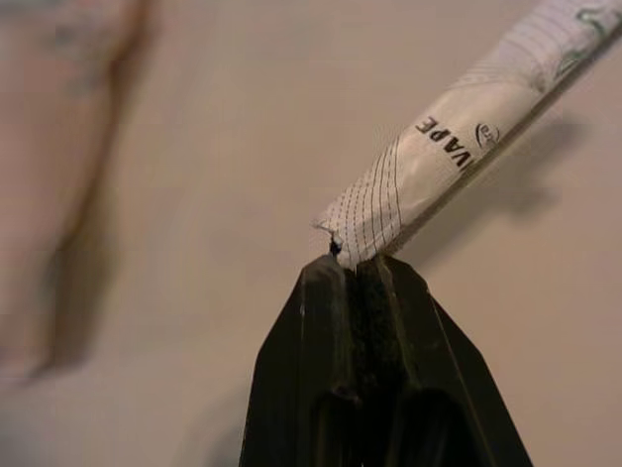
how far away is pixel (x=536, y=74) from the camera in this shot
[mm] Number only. 90
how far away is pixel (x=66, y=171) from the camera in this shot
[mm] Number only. 220
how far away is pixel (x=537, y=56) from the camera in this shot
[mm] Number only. 90
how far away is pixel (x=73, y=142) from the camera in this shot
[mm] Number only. 236
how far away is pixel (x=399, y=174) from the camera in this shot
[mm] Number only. 91
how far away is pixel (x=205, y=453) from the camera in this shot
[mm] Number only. 143
